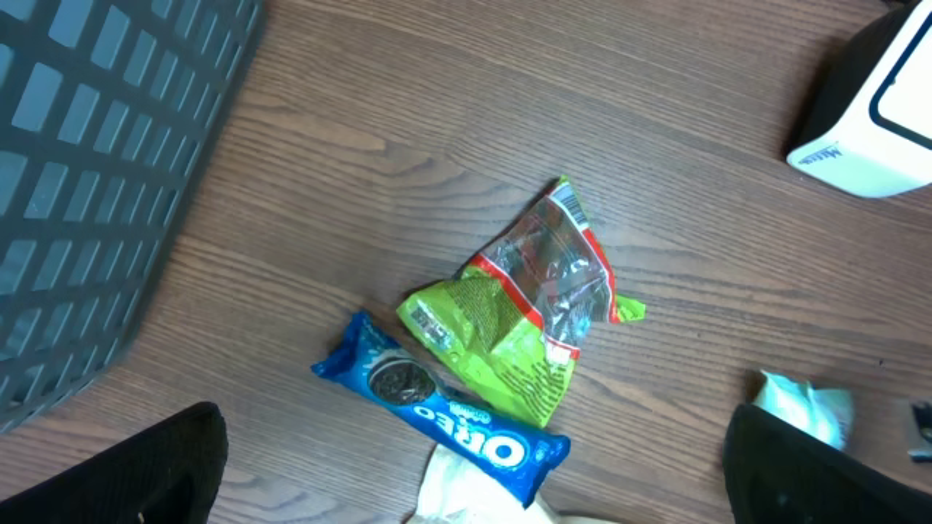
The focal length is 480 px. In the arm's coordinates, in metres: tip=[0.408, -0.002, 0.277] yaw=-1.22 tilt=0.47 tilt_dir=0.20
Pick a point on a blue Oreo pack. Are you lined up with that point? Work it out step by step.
Blue Oreo pack: at (506, 446)
Spot straight below the gripper: (439, 313)
Error right in the picture ≈ 0.049 m
Error up in the picture ≈ -0.094 m
Picture right, in the arm's axes = (cos(yaw), sin(yaw)) = (cos(-1.22), sin(-1.22)) = (0.344, -0.939)
Picture up, in the arm's axes = (-sin(yaw), cos(yaw)) = (0.939, 0.344)
Move = error right · picture right + error up · picture up = 0.049 · (0.344, -0.939) + (-0.094) · (0.939, 0.344) = (-0.071, -0.078) m
Goal = tip + move = (0.408, -0.002) + (-0.071, -0.078) = (0.337, -0.080) m
Length of the move = √((-0.071)² + (-0.078)²) = 0.105 m
Lined up (within 0.02 m)? 0.105 ≥ 0.02, so no
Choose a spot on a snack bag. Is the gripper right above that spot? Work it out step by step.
Snack bag: at (503, 319)
Spot straight below the gripper: (439, 313)
Error right in the picture ≈ 0.046 m
Error up in the picture ≈ -0.003 m
Picture right, in the arm's axes = (cos(yaw), sin(yaw)) = (cos(-1.22), sin(-1.22)) = (0.344, -0.939)
Picture up, in the arm's axes = (-sin(yaw), cos(yaw)) = (0.939, 0.344)
Move = error right · picture right + error up · picture up = 0.046 · (0.344, -0.939) + (-0.003) · (0.939, 0.344) = (0.013, -0.044) m
Goal = tip + move = (0.408, -0.002) + (0.013, -0.044) = (0.421, -0.046) m
Length of the move = √(0.013² + (-0.044)²) = 0.046 m
Lined up (within 0.02 m)? 0.046 ≥ 0.02, so no
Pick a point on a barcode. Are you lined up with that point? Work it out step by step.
Barcode: at (564, 197)
Spot straight below the gripper: (439, 313)
Error right in the picture ≈ 0.091 m
Error up in the picture ≈ 0.087 m
Picture right, in the arm's axes = (cos(yaw), sin(yaw)) = (cos(-1.22), sin(-1.22)) = (0.344, -0.939)
Picture up, in the arm's axes = (-sin(yaw), cos(yaw)) = (0.939, 0.344)
Move = error right · picture right + error up · picture up = 0.091 · (0.344, -0.939) + 0.087 · (0.939, 0.344) = (0.113, -0.056) m
Goal = tip + move = (0.408, -0.002) + (0.113, -0.056) = (0.521, -0.058) m
Length of the move = √(0.113² + (-0.056)²) = 0.126 m
Lined up (within 0.02 m)? 0.126 ≥ 0.02, so no
